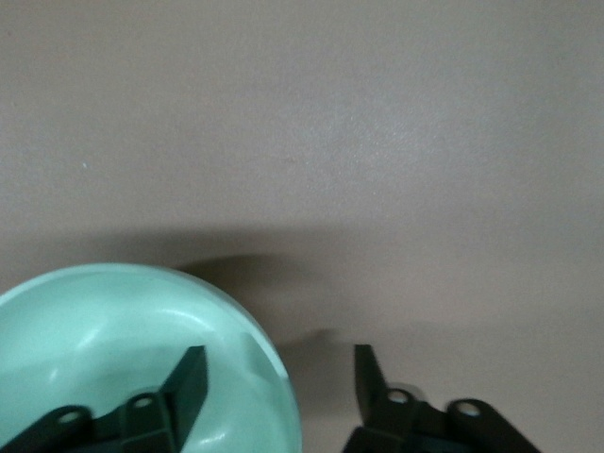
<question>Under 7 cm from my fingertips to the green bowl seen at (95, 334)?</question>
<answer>no</answer>
